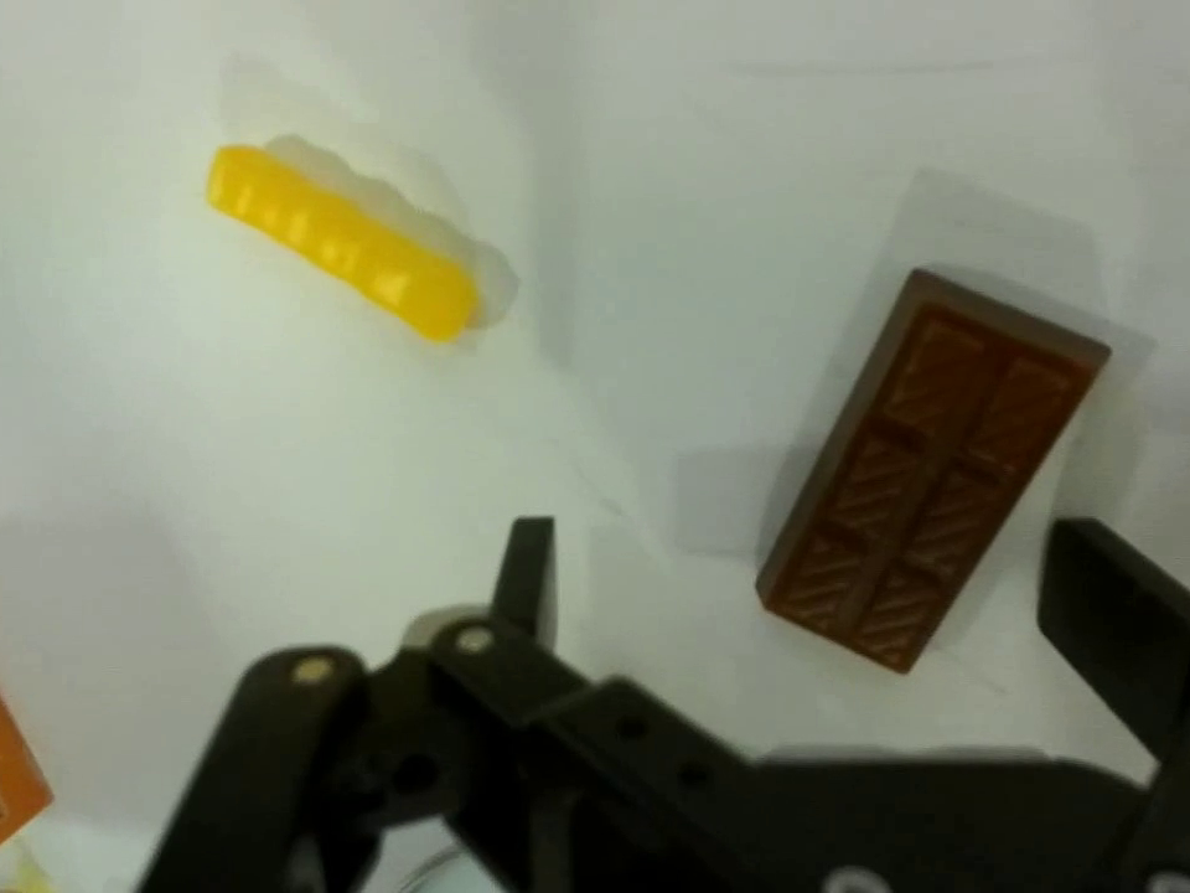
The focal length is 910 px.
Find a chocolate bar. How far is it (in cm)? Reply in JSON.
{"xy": [978, 376], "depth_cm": 14.1}
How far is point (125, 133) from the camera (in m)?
0.185
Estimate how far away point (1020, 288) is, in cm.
15.0
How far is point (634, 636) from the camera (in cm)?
19.5
